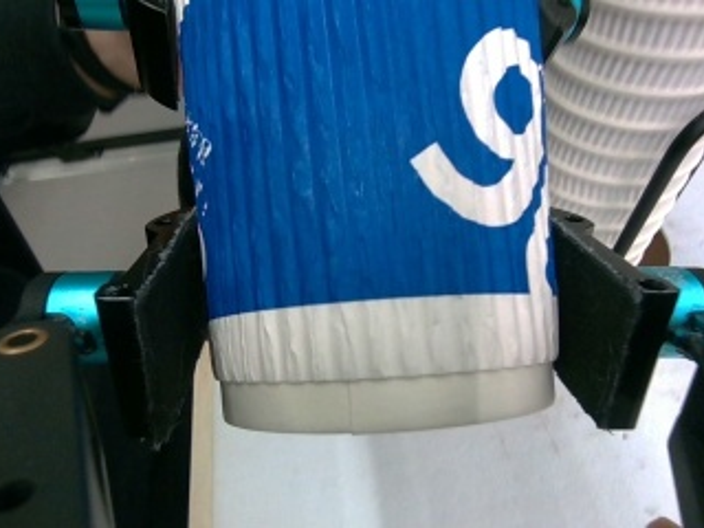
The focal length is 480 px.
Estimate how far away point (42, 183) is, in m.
1.437
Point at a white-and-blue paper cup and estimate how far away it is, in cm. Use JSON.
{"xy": [366, 102], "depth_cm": 7.2}
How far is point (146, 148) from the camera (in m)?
1.515
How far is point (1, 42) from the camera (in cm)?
25.0
